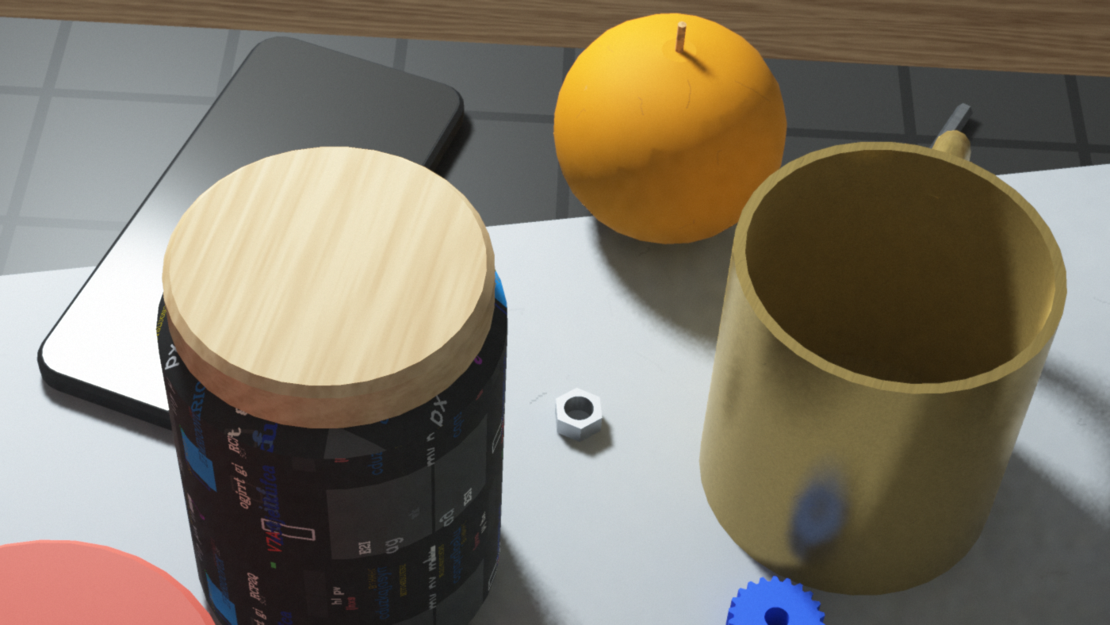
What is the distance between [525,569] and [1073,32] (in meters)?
1.55

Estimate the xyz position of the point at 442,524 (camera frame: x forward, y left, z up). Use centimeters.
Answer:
(48.8, 2.7, -5.1)

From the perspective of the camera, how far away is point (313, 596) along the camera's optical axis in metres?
0.50

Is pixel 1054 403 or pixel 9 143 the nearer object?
pixel 1054 403

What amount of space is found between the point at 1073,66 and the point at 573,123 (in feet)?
4.74

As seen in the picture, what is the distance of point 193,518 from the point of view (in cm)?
50.7

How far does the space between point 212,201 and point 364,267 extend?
0.04 meters

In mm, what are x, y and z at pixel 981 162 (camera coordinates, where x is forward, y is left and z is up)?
(664, -141, 49)

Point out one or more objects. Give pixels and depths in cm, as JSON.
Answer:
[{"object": "nut", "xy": [581, 404], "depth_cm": 58.9}, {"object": "mug", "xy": [884, 308], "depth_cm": 58.5}]

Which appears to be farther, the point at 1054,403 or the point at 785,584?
the point at 1054,403

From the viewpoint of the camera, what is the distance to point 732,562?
0.56 m

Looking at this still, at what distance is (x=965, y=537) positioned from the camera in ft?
1.81

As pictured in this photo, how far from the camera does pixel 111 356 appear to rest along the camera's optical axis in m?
0.59

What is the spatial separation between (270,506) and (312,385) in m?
0.04

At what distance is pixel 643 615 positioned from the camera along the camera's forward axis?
548 millimetres

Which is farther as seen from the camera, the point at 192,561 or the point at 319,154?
the point at 192,561

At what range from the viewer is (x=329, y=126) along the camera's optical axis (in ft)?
2.13

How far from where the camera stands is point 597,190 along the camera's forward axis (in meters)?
0.60
